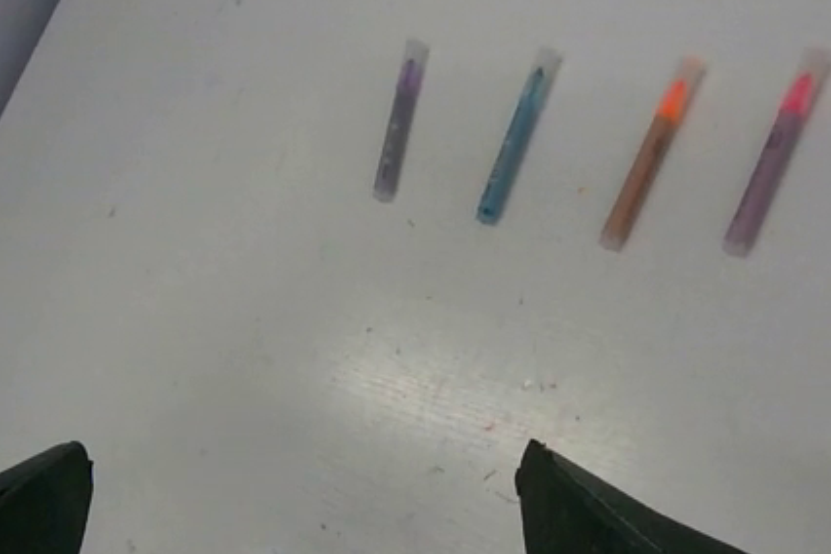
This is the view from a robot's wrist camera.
> Operator question: is the blue pen at pixel column 539, row 80 to the gripper's left in this view? Write 1 for yes and 0 for no.
0
> Quick sanity check: is the pink-purple pen at pixel column 816, row 61 closer than 40 inches to the end effector tips? Write 1 for yes and 0 for no.
1
> From the tips of the fingers, how far forward along the approach axis is the blue pen at pixel column 539, row 80?
approx. 14.6 inches
